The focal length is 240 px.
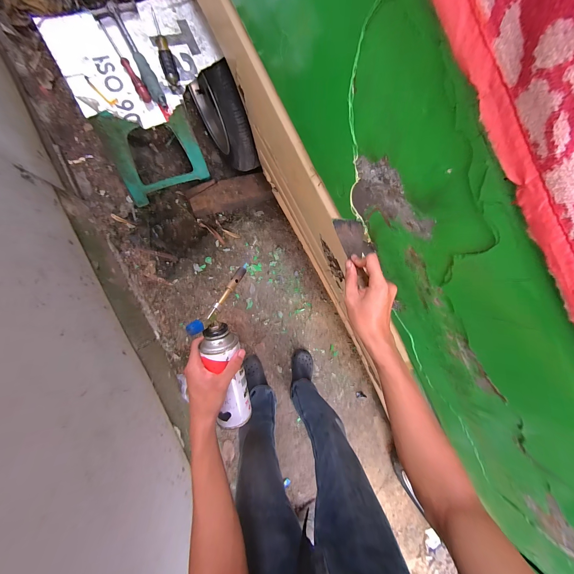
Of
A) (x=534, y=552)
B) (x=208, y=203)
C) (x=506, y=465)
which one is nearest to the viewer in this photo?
(x=506, y=465)

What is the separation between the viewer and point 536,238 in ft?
0.733

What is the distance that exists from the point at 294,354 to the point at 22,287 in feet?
2.998

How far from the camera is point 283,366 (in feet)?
3.762

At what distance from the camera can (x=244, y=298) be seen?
111.5 cm

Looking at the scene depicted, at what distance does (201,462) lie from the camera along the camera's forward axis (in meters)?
0.345

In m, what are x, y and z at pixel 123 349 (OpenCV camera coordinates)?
(-0.492, 0.187, 0.726)

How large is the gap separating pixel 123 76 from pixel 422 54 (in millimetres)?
699

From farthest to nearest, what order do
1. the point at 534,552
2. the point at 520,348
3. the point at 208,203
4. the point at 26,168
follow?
the point at 208,203
the point at 26,168
the point at 534,552
the point at 520,348

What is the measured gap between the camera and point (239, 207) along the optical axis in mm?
1085

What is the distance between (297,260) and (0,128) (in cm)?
101.9

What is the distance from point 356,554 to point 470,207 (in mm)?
601

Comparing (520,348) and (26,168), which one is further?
(26,168)

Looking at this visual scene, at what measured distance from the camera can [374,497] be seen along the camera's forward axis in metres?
0.533

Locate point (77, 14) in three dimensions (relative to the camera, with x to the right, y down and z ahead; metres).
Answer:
(-0.489, -0.636, 0.565)

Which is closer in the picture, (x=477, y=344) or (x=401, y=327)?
(x=477, y=344)

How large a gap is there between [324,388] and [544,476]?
2.775 ft

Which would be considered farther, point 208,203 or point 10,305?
point 208,203

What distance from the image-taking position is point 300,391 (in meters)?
1.015

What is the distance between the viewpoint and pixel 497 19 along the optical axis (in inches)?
7.09

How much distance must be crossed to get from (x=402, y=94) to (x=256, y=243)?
0.899 m

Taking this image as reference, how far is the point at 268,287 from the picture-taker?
114.1 centimetres

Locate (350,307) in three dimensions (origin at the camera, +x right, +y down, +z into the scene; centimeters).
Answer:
(9.8, 3.2, 37.0)
